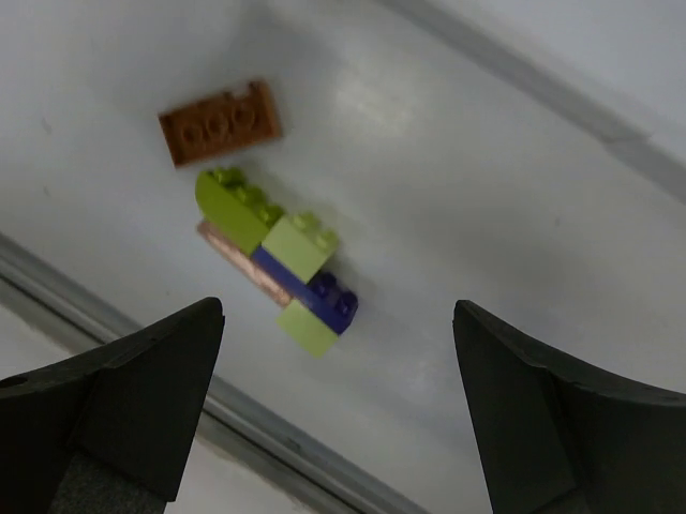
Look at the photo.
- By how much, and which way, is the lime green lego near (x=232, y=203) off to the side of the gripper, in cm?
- 5.7cm to the left.
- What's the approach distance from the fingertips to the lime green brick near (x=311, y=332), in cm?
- Around 3.1cm.
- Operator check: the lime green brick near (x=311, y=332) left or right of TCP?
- Left.
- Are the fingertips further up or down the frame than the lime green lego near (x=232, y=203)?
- Down.
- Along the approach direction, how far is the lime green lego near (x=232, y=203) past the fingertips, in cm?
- Around 7.8cm.
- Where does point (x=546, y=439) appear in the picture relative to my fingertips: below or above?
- Below.
